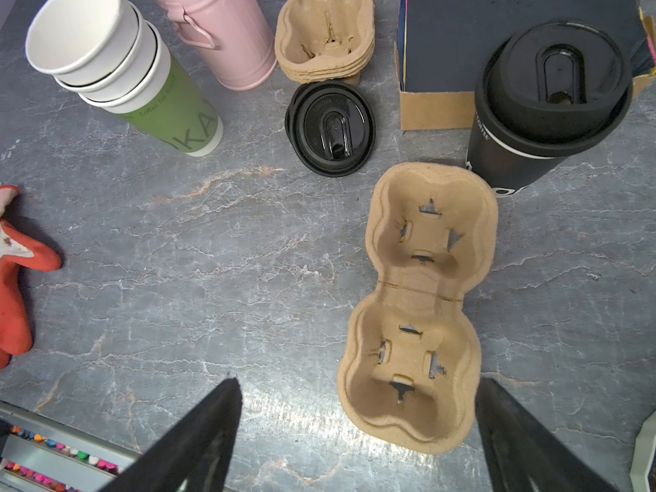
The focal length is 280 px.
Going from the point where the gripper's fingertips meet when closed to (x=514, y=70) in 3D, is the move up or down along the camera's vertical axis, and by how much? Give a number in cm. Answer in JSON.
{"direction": "up", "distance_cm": 15.0}

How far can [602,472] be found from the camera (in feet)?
0.651

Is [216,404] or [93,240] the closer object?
[216,404]

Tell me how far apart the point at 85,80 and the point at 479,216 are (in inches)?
13.21

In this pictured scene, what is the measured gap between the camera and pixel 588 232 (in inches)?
9.13

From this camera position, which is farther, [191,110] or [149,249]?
[149,249]

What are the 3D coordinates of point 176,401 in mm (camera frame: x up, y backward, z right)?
(-147, -302, -153)

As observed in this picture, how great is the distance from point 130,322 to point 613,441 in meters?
0.470

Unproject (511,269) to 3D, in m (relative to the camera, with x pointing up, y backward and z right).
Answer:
(-0.020, -0.244, 0.174)

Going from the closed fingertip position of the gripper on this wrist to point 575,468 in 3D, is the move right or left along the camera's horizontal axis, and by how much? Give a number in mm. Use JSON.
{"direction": "right", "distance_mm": 44}

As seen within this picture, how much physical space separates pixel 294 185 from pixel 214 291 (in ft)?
0.461

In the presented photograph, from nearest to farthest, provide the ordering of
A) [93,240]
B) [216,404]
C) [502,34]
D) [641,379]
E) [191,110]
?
[216,404] → [641,379] → [502,34] → [191,110] → [93,240]

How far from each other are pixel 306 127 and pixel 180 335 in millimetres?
245

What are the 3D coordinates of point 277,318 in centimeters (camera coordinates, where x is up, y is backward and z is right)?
(-6.9, -29.2, -5.0)

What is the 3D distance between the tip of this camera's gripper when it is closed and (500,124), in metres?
0.173

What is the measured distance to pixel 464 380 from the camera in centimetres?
19.9

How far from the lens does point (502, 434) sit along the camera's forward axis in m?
0.076

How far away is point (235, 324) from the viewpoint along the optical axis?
0.303 m

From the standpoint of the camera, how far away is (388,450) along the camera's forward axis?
242 millimetres

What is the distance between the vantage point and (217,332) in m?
0.306

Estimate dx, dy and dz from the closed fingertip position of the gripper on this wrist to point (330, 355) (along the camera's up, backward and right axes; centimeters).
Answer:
(-5.0, -17.5, -0.7)

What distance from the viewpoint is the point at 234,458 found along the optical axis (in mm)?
274

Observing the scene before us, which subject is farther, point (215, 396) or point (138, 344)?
point (138, 344)

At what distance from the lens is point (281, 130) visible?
341 millimetres

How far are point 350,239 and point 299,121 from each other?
121mm

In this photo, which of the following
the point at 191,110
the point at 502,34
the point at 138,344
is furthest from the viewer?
the point at 138,344

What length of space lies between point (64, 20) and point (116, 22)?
0.054 m
